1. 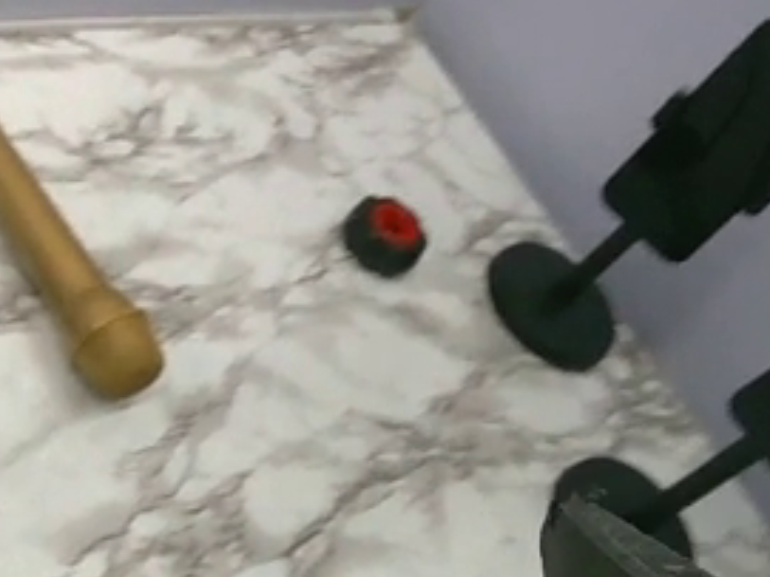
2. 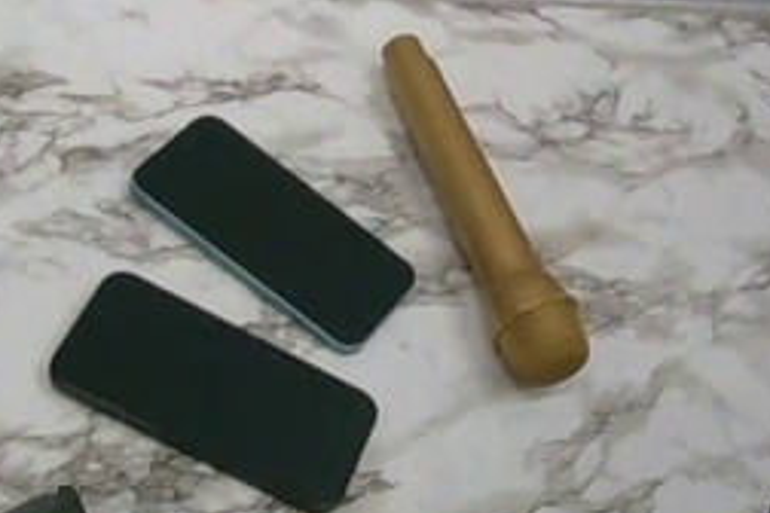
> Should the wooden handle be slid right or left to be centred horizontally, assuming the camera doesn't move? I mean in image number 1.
right
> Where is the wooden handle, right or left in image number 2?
right
